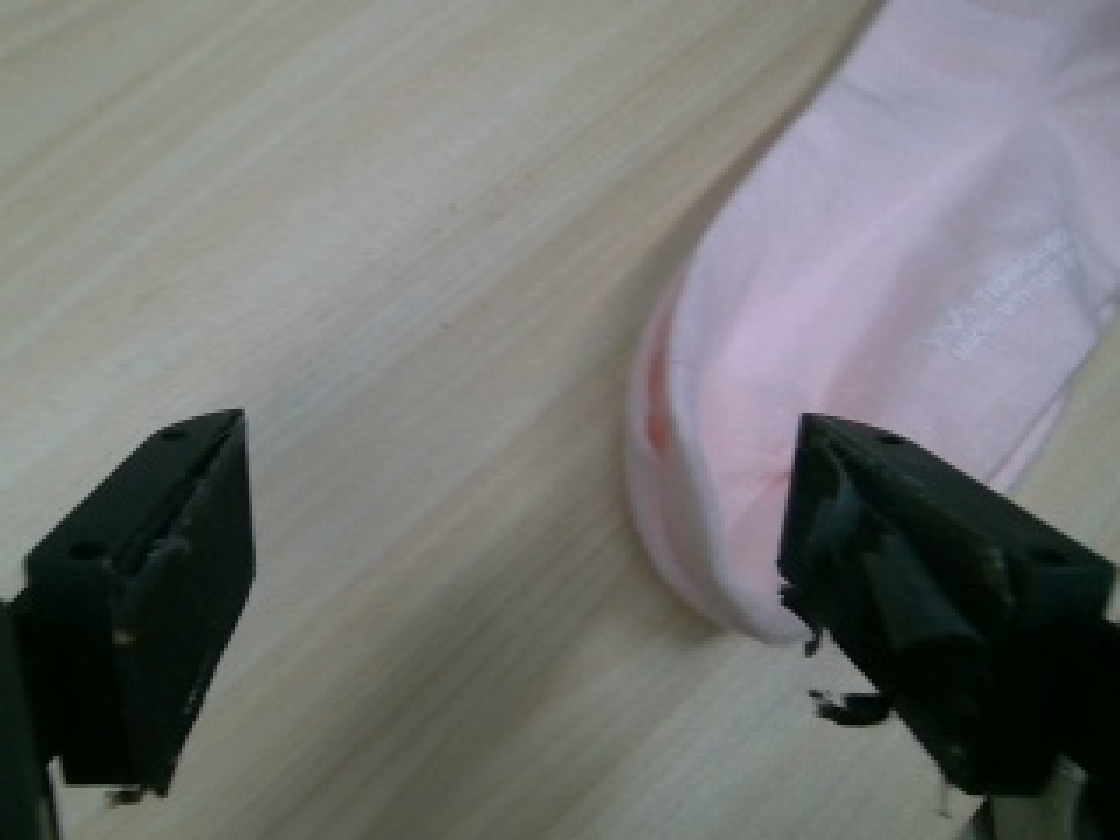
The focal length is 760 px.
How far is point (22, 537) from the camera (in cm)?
14.4
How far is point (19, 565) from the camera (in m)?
0.143
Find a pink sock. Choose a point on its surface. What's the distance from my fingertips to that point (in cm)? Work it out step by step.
Where the fingertips would meet: pixel (516, 470), depth ≈ 11.4 cm
Pink sock: pixel (964, 201), depth ≈ 17.4 cm
Forward = object depth - fingertip depth = 17.4 - 11.4 = 6.0 cm
Right of the fingertips ≈ 10.9 cm
Down from the fingertips ≈ -5.8 cm
Total distance = sqrt(forward^2 + right^2 + down^2) = sqrt(6.0^2 + 10.9^2 + (-5.8)^2) = 13.7 cm
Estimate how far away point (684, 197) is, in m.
0.173
